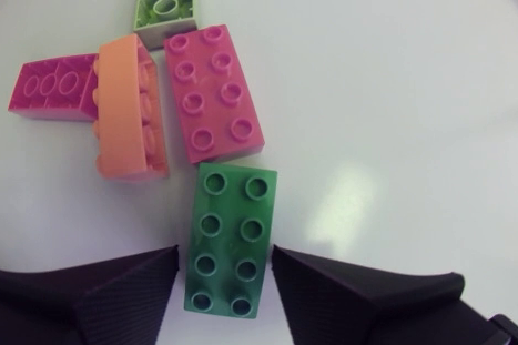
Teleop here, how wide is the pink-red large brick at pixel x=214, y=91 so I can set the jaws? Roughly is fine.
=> It's about 3 centimetres across.
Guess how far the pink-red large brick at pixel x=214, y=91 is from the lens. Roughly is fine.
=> Maybe 10 centimetres.
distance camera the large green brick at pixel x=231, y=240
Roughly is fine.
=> 10 centimetres.
